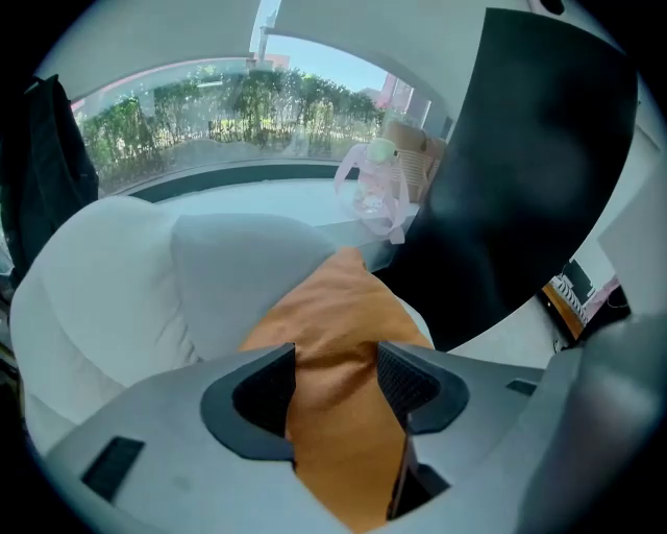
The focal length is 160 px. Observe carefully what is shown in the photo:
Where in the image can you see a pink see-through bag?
(368,192)

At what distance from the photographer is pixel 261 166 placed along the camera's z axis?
39.4 centimetres

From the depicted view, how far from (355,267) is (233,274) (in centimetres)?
12.3

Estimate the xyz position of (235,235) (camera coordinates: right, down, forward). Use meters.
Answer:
(-0.106, -0.033, 0.146)

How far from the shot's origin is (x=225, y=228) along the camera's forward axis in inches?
5.67

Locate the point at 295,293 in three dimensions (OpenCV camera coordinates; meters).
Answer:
(-0.036, 0.023, 0.133)

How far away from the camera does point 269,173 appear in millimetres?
422

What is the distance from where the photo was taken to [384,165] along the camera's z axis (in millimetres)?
309

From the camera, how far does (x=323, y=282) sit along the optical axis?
13.5 centimetres

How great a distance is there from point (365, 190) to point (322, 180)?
0.696 feet

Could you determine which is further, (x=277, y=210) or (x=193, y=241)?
(x=277, y=210)

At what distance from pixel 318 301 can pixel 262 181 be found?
1.542ft

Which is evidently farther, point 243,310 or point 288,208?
point 288,208

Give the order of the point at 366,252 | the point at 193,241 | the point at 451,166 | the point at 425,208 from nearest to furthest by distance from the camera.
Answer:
1. the point at 193,241
2. the point at 451,166
3. the point at 425,208
4. the point at 366,252

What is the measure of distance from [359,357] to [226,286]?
0.14 metres

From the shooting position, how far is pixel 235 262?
0.14 metres

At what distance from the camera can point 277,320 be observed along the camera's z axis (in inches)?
4.74

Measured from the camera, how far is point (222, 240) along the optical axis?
0.460 ft
